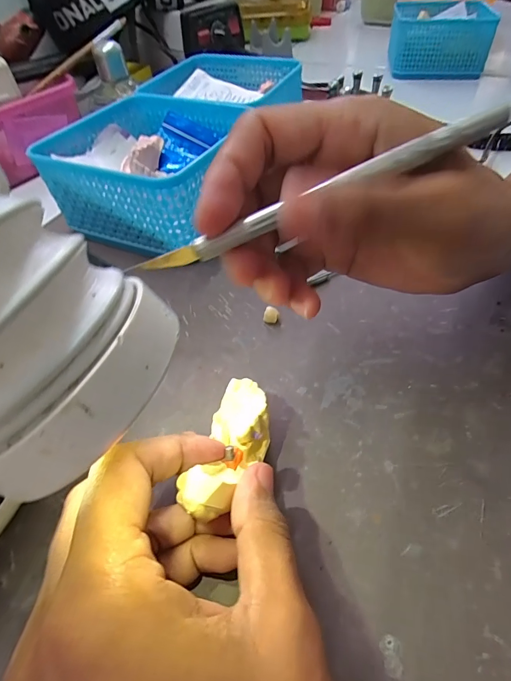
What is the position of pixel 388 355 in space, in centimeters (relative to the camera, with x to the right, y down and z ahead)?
(7.9, 1.0, 20.9)

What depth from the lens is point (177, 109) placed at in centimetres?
33.5

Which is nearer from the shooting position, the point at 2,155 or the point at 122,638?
the point at 122,638

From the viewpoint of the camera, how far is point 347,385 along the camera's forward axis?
0.20 metres

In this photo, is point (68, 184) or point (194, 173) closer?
point (194, 173)

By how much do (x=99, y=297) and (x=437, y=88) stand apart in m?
0.63

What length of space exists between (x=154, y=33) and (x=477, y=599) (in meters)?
0.66

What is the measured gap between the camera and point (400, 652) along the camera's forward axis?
0.12 meters

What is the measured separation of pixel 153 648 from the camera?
0.262 ft

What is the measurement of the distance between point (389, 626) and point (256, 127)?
0.18 metres

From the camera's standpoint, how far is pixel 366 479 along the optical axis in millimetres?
163

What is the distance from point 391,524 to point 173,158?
326mm

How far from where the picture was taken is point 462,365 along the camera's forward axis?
200mm

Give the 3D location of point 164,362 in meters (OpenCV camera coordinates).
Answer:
(-0.052, 0.014, 0.222)

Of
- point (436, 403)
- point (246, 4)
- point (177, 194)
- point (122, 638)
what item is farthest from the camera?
point (246, 4)

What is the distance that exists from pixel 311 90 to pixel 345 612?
0.58 m

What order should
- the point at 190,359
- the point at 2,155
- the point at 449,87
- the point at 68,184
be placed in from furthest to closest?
the point at 449,87, the point at 2,155, the point at 68,184, the point at 190,359

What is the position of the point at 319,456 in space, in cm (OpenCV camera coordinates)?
(3.2, 5.7, 17.3)

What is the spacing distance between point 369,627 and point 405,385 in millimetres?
113

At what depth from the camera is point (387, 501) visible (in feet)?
0.51

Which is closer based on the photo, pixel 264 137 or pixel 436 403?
pixel 264 137

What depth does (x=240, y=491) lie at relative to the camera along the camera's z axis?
0.13 metres

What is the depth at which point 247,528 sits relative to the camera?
0.12 metres
